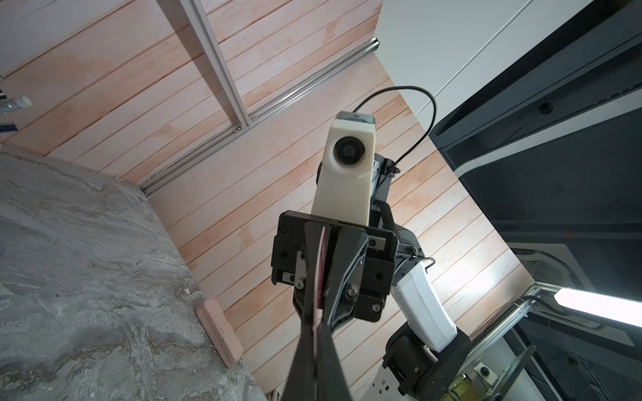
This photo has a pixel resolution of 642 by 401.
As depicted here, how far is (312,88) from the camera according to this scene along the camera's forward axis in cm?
82.1

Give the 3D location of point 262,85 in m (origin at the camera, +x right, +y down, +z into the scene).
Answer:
(-0.159, -0.351, 0.697)

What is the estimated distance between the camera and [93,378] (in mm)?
289

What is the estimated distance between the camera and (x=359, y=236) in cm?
16.6

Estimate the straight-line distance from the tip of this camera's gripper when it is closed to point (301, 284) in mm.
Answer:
79

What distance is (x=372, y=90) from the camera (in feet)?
2.83

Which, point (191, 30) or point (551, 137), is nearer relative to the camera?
point (191, 30)

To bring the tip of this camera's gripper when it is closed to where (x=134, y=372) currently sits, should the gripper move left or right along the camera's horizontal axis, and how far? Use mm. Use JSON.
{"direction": "left", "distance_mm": 273}

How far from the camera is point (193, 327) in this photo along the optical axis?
526 millimetres

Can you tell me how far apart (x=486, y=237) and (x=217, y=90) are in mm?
1006

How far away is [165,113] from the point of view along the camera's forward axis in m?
0.56

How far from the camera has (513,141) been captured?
177.4cm

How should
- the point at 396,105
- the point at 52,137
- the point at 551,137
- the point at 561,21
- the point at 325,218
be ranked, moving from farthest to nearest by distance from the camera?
the point at 551,137, the point at 561,21, the point at 396,105, the point at 52,137, the point at 325,218

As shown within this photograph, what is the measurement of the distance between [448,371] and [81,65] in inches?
30.21

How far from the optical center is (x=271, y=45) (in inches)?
23.43

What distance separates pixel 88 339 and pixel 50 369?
53 mm

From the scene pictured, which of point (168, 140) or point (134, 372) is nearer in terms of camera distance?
point (134, 372)

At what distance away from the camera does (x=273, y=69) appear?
0.67m

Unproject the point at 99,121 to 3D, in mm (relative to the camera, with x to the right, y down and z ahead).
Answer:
(-447, -166, 467)

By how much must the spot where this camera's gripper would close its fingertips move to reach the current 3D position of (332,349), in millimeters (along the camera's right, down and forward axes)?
(7, -6, -18)

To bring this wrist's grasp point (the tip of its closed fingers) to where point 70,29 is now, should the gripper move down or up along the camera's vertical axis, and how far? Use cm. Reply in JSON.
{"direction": "up", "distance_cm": 29.7}

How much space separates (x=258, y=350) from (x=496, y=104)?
8.792 ft

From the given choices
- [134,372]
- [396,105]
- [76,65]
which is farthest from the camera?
[396,105]

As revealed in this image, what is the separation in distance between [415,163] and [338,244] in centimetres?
80.6

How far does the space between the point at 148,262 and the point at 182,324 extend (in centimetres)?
15.4

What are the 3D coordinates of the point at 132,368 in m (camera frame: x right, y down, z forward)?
(-0.277, 0.231, 0.342)

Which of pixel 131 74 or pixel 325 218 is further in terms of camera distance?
pixel 131 74
